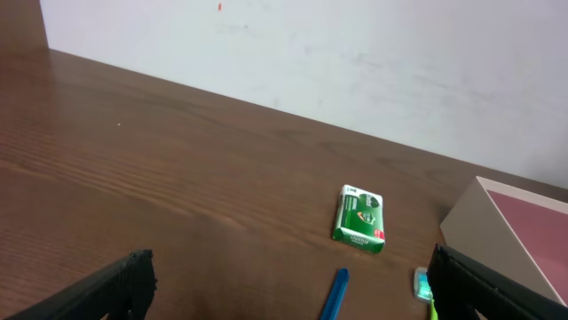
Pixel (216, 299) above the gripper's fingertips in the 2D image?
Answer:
No.
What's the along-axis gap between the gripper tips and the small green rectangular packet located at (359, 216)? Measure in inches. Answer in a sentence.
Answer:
Counting only the direction the gripper points, the small green rectangular packet located at (359, 216) is ahead of the jaw tips by 8.3 inches.
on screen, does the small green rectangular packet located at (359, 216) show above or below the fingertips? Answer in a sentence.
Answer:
In the frame, the small green rectangular packet located at (359, 216) is above the fingertips.
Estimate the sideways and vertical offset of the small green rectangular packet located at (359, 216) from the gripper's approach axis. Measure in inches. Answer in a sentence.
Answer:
The in-plane displacement from the gripper axis to the small green rectangular packet located at (359, 216) amounts to 3.5 inches to the right and 5.5 inches down.
